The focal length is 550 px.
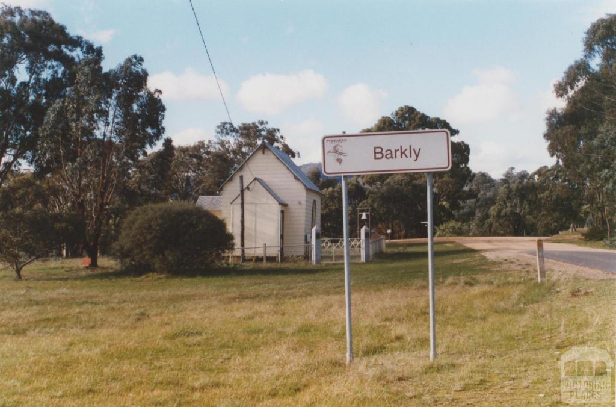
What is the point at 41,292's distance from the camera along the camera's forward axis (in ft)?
53.1

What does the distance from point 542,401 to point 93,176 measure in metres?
27.6

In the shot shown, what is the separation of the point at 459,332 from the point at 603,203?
36.2m

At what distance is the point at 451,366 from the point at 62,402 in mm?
3905

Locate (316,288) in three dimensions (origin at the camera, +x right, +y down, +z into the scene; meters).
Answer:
(0.25, 2.40, 15.58)

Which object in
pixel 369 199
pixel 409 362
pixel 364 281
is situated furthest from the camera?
pixel 369 199

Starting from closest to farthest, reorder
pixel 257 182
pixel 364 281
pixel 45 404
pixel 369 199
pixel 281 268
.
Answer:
1. pixel 45 404
2. pixel 364 281
3. pixel 281 268
4. pixel 257 182
5. pixel 369 199

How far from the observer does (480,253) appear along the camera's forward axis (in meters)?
27.1

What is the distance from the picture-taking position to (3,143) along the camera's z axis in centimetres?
2766

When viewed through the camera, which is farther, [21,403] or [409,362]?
[409,362]

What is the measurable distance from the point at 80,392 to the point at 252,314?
17.4 ft

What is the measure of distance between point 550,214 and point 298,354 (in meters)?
59.6

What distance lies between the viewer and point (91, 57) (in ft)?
89.9

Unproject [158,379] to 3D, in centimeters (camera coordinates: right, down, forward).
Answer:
(-157, 185, 582)

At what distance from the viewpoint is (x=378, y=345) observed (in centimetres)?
743

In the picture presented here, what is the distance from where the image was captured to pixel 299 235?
31.6 meters

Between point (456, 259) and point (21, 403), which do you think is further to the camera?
point (456, 259)

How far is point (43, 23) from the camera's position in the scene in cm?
2703

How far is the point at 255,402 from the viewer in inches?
195

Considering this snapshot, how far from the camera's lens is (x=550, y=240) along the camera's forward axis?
3991 cm

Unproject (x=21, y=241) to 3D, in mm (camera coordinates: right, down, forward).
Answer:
(-11296, 1485, 21828)

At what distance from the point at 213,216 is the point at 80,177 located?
329 inches

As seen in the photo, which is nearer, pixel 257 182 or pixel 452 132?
pixel 257 182
